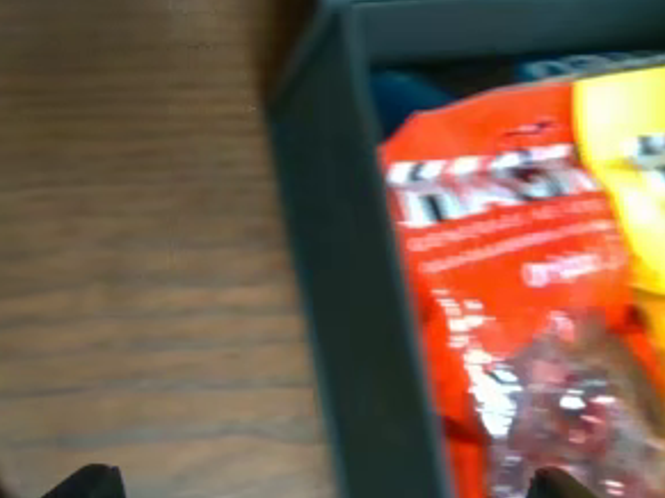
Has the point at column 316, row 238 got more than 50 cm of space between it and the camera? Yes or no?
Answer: no
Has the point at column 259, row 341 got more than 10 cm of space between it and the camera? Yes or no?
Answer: yes
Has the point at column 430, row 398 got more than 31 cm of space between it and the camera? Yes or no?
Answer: no
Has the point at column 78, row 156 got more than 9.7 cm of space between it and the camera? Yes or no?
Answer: yes
